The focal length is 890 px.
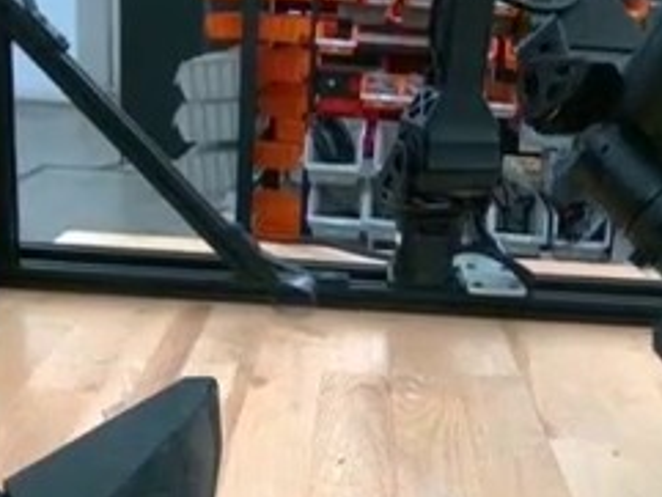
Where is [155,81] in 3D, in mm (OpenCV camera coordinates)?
(-847, -811, 4348)

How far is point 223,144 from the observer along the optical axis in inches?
108.80

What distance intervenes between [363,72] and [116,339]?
1910mm

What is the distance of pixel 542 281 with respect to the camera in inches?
30.64

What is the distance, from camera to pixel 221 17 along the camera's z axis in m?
2.665

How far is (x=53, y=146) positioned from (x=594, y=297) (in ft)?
10.984

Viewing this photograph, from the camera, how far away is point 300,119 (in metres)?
2.574

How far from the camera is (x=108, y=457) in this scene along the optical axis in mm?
81

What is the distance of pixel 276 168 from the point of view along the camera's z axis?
266.7 cm

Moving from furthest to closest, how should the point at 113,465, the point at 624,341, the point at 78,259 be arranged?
the point at 78,259
the point at 624,341
the point at 113,465

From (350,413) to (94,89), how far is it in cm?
34.2

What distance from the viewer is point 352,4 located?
243.4 cm

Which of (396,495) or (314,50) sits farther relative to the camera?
(314,50)

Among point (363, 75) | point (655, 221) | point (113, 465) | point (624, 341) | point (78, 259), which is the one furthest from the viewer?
point (363, 75)

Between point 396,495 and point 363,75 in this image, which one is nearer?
point 396,495

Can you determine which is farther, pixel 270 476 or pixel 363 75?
pixel 363 75

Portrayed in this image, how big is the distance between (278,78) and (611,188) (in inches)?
86.84

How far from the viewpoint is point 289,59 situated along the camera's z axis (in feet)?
8.447

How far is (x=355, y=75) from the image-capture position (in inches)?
97.55

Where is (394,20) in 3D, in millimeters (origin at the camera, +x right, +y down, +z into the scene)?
(173, -617, 2409)

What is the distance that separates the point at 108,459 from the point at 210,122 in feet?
9.034

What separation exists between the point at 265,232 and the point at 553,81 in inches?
87.53

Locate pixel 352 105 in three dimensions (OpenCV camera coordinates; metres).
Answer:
(0.062, -0.391, 2.446)
